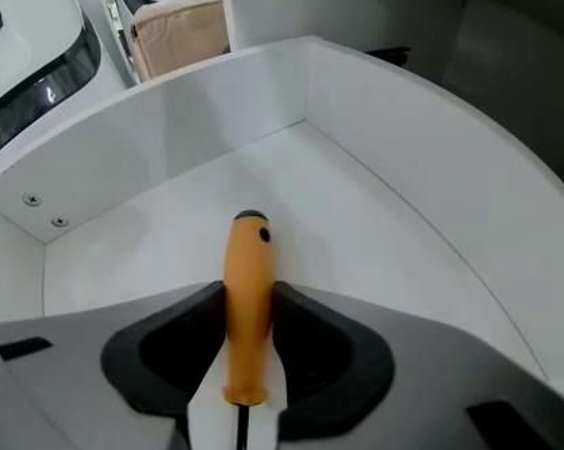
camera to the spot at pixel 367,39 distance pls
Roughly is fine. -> It's about 0.18 m away.
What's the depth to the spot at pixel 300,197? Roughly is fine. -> 0.15 m, roughly.
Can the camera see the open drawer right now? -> Yes.
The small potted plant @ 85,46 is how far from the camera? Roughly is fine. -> This image doesn't seem to have a small potted plant in it.
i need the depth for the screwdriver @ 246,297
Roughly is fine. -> Close to 0.10 m.
